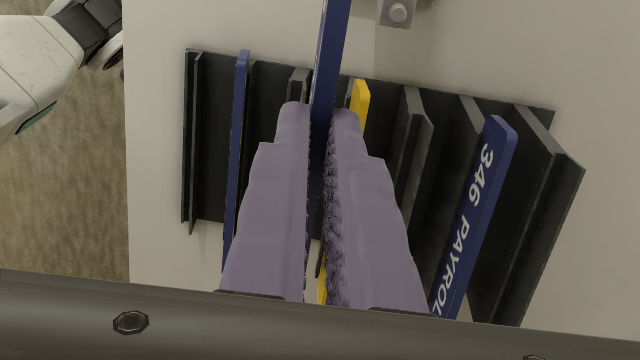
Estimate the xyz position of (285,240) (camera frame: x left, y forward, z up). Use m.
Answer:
(0.008, 0.113, -0.013)

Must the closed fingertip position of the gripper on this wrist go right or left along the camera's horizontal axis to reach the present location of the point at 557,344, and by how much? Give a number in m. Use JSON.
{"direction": "right", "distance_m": 0.038}

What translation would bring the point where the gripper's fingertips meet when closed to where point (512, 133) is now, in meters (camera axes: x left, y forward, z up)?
(-0.135, 0.148, 0.013)

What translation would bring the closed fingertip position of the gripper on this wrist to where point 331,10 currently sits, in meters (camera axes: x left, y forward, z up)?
(-0.005, -0.033, 0.039)

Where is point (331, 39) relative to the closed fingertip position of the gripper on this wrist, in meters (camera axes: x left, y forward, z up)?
(-0.005, -0.029, 0.030)

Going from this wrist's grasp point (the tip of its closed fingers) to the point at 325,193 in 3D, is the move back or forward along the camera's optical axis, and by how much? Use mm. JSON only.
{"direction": "back", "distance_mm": 35}

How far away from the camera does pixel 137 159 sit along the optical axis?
0.555 meters

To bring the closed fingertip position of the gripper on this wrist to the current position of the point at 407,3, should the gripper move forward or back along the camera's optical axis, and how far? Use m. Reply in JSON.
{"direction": "forward", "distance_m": 0.026}

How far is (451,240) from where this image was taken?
435 mm

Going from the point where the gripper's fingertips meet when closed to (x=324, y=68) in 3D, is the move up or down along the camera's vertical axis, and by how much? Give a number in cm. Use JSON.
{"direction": "up", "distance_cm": 2.1}

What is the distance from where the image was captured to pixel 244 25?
0.481 meters

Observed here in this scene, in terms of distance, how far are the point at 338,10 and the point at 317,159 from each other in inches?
2.20

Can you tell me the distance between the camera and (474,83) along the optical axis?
19.08 inches

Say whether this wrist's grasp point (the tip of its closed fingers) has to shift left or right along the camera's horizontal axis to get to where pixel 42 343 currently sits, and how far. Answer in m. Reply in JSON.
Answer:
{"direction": "left", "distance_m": 0.034}

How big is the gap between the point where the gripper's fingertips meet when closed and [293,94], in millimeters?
255

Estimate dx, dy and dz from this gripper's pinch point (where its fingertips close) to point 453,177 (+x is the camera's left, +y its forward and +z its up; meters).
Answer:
(-0.118, 0.239, -0.017)

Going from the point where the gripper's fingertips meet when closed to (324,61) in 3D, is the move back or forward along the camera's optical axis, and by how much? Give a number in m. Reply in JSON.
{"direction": "back", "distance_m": 0.026}

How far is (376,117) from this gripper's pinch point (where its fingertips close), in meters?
0.305
